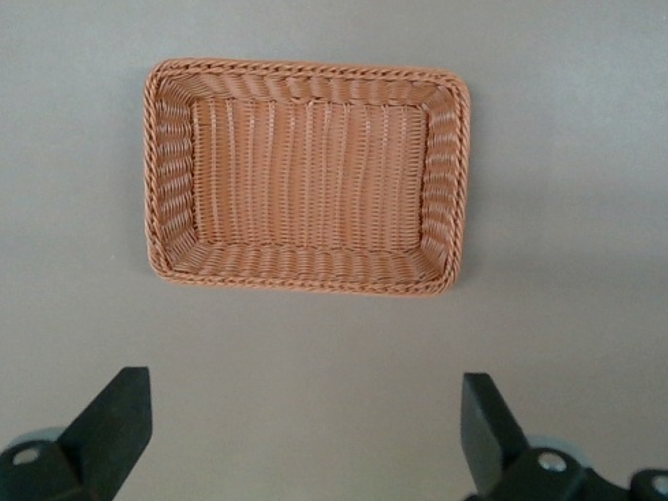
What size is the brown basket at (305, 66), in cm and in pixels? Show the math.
Real span ~ 34.6 cm
Opposite edges: (144, 168), (466, 185)
Span in the image = sqrt((466 - 144)**2 + (185 - 168)**2) = 322 px
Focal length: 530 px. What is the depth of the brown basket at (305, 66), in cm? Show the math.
Depth = focal length * real span / span in the image = 530 * 34.6 / 322 = 57.0 cm
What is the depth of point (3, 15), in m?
0.61
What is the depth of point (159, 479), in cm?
69.2
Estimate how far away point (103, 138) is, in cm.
62.7
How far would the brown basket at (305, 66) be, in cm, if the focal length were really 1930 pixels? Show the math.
Depth = focal length * real span / span in the image = 1930 * 34.6 / 322 = 207.4 cm
